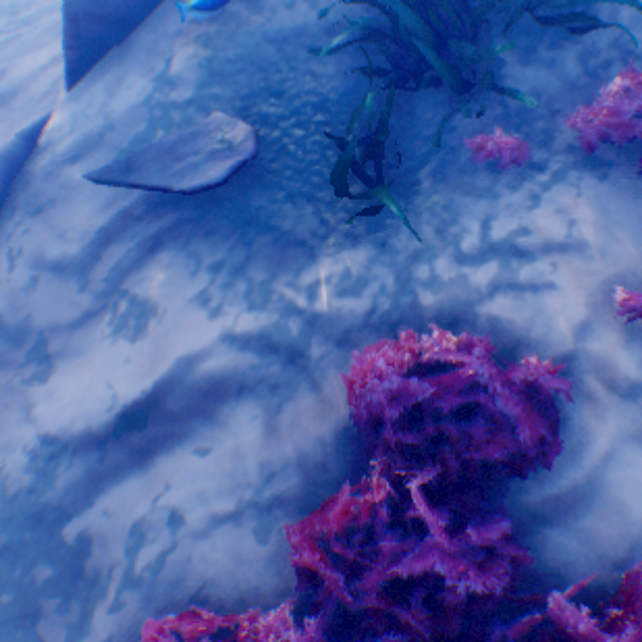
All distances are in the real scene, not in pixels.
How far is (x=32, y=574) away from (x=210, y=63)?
4470mm

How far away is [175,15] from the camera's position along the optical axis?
272 inches

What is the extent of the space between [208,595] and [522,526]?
2.04 metres

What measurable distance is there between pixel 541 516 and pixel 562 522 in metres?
0.12

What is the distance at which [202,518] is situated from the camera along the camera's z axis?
4867 mm

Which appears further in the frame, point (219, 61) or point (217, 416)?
point (219, 61)

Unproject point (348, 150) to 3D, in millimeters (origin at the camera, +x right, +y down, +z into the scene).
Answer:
(211, -1276, 4779)

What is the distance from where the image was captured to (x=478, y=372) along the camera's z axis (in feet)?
13.7

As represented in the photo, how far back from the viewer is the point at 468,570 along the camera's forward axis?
3.75m

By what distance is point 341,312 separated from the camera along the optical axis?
196 inches

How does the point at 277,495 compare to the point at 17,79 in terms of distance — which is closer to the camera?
the point at 277,495

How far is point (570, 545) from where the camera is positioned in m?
4.03

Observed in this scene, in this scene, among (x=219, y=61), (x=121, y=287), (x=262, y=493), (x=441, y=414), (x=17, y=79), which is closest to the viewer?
(x=441, y=414)

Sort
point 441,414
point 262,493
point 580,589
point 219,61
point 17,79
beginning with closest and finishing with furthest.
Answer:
1. point 580,589
2. point 441,414
3. point 262,493
4. point 219,61
5. point 17,79

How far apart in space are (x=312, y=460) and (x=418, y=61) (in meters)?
3.27

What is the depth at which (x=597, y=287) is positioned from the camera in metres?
4.56

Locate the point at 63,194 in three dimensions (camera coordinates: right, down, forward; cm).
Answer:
(-238, -124, 643)

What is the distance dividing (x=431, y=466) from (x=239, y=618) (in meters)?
1.51

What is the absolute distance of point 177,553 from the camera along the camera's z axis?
4.86 m

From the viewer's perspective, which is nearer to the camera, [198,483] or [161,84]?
[198,483]

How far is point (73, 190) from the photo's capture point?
21.0 feet

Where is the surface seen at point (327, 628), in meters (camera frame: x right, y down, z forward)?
(0.08, 1.77, 4.37)

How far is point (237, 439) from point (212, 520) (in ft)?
1.71
